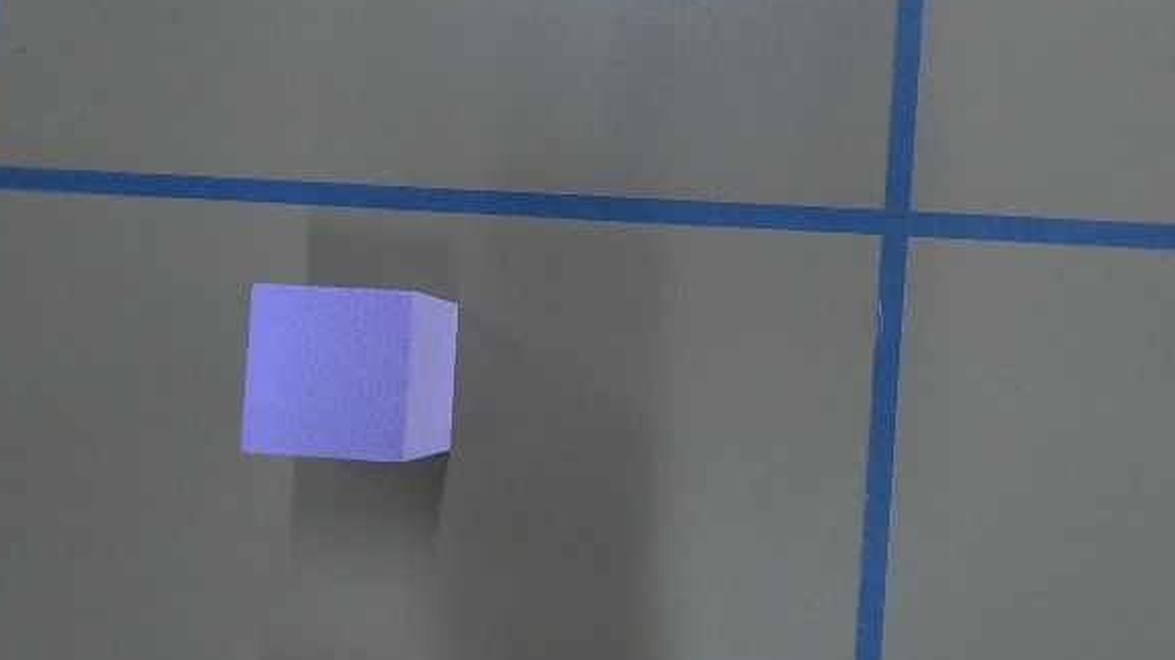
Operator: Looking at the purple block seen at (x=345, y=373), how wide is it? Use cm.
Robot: 7.8
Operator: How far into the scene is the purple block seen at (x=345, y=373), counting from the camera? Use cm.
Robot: 33.0
